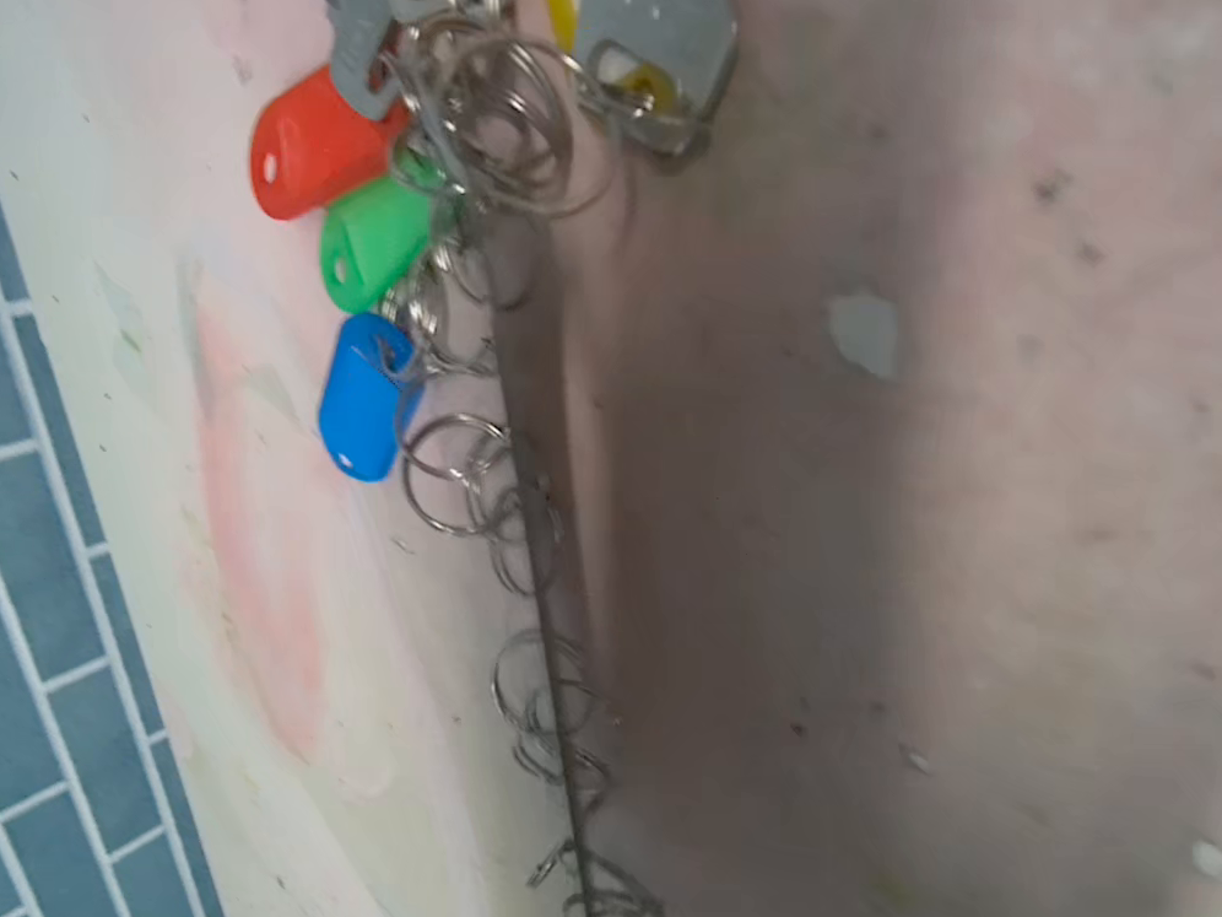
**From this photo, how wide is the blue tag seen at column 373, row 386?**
0.019 metres.

